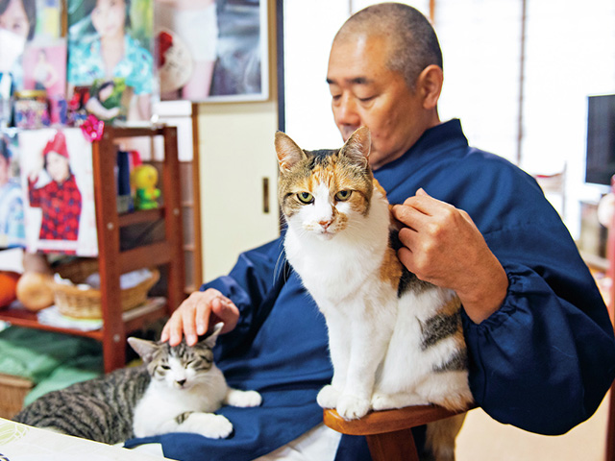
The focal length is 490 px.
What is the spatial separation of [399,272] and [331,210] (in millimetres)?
173

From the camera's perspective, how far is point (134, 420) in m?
1.38

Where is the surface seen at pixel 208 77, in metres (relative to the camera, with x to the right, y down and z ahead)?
(-0.48, -0.73, 2.37)

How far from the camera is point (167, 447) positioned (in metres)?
0.99

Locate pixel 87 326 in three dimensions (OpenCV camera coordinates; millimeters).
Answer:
(-912, 397, 2055)

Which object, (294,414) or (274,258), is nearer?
(294,414)

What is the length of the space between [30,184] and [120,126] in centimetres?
43

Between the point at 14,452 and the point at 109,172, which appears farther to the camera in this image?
the point at 109,172

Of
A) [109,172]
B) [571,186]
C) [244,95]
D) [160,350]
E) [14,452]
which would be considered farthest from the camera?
[571,186]

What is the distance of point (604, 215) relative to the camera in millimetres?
2199

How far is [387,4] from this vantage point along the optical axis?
45.1 inches

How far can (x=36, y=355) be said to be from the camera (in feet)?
7.22

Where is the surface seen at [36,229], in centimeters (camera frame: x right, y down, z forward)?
(-112, -1, 204)

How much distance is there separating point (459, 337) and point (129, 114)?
2.02 meters

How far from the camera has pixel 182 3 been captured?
2.36 meters

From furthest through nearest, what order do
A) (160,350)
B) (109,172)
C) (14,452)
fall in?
(109,172), (160,350), (14,452)

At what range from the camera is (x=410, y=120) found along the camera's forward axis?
44.9 inches

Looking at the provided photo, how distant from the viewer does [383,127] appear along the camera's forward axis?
1.10 metres

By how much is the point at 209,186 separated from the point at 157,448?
1636mm

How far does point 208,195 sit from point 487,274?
1.94m

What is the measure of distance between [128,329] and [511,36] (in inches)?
159

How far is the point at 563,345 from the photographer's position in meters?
0.80

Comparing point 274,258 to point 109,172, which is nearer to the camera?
point 274,258
